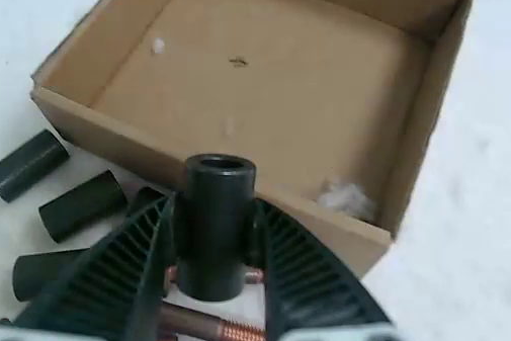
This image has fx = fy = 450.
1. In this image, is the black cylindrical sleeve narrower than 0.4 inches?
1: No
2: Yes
1
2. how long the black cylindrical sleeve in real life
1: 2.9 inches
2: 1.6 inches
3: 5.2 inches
2
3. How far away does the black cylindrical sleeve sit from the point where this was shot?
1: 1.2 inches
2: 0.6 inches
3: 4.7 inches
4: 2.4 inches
3
